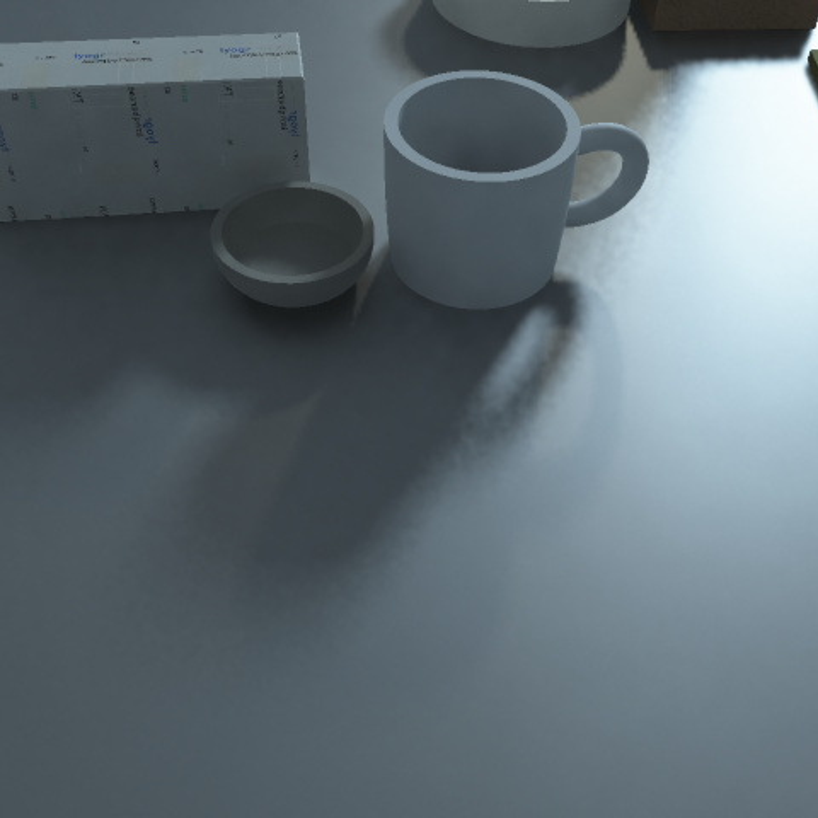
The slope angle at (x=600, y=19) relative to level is 90 degrees.
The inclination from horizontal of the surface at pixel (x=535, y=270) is 86 degrees.
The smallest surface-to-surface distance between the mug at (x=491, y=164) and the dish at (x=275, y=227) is 0.2 inches.
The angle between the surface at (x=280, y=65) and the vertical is 90 degrees.
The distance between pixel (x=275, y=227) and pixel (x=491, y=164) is 3.5 inches.
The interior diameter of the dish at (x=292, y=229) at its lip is 2.1 inches.
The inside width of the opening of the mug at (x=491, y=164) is 2.4 inches.
